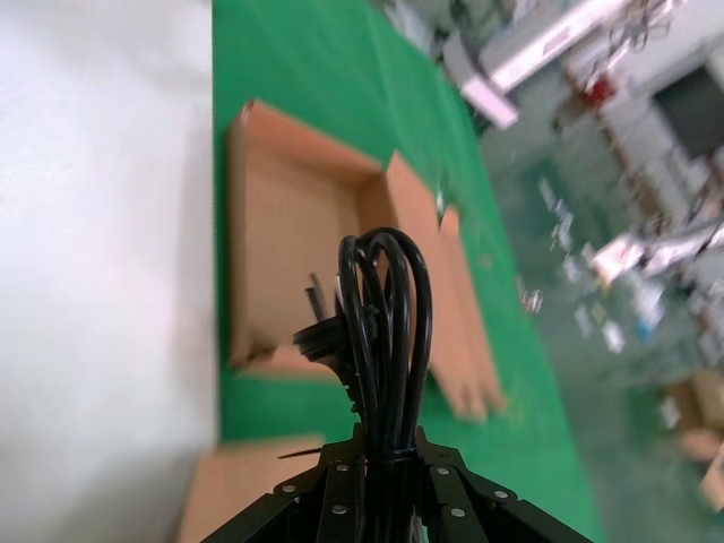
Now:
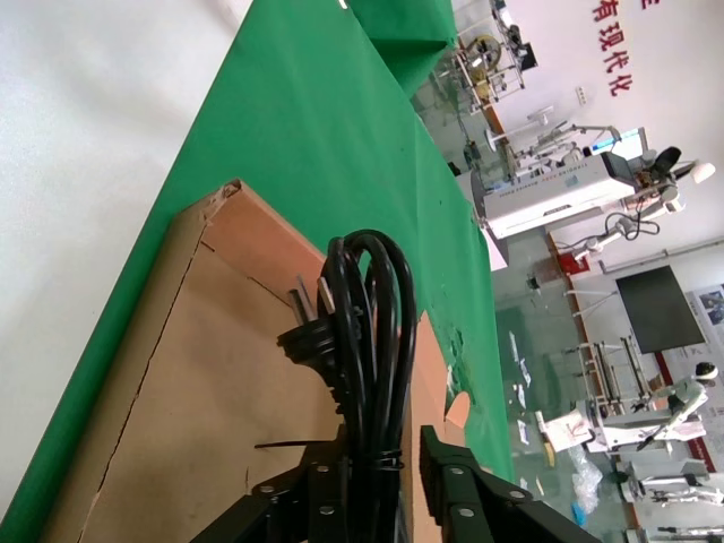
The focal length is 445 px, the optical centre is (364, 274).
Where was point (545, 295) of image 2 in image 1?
[575, 137]
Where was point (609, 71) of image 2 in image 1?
out of view
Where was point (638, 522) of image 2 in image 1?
[711, 324]
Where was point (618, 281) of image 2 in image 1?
[655, 97]
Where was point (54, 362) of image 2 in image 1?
[202, 204]
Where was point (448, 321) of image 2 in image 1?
[431, 164]
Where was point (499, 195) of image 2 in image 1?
[495, 44]
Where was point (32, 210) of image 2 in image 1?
[165, 141]
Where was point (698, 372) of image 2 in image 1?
out of view
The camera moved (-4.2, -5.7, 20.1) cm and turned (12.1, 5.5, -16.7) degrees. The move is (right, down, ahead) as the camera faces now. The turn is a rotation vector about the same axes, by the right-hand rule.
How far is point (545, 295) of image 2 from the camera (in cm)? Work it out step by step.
Match in image 1: (575, 137)
Lens distortion: small
Without the rotation = (575, 137) rotated by (-12.1, -5.5, 16.7) degrees = (535, 292)
Disparity in x = 535 - 545 = -10 px
Pixels from centre = 535 - 364 = 171 px
Depth = (focal length · move right - pixels from centre · move ahead) / disparity = (445 · (-4.2) - 171 · 20.1) / (-10) = (-1869 - 3437.1) / (-10) = -5306.1 / (-10) = 530.6 cm
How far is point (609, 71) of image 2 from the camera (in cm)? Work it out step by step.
Match in image 1: out of view, so can't triangulate
Depth by eye ≈ 417.0 cm
